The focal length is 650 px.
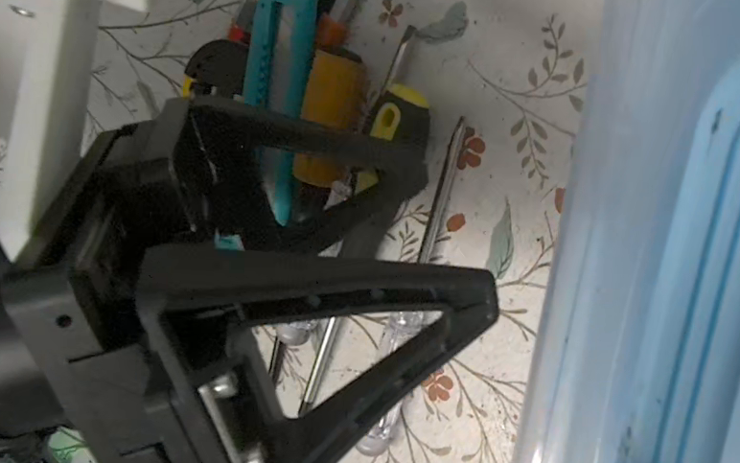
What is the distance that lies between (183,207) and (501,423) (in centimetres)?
14.3

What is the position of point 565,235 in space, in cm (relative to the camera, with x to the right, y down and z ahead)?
(7.7, 0.1, 24.5)

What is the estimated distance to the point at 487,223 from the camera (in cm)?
26.8

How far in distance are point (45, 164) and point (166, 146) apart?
0.039m

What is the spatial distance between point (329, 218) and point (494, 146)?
0.071 m

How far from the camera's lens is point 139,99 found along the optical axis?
402 mm

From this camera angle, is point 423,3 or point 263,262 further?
point 423,3

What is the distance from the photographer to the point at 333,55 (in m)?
0.293

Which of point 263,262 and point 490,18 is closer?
point 263,262

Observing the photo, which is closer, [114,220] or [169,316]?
[169,316]

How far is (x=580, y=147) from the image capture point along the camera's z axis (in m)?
0.242

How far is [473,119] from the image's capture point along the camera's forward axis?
0.273m

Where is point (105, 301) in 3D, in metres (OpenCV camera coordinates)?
(-0.056, 0.016, 0.168)

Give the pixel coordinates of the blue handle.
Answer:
[697, 355]

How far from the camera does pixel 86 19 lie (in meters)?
0.174

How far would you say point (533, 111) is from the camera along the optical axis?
256 millimetres

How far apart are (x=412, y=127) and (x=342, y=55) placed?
4.3cm

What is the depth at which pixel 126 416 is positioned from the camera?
0.166 meters
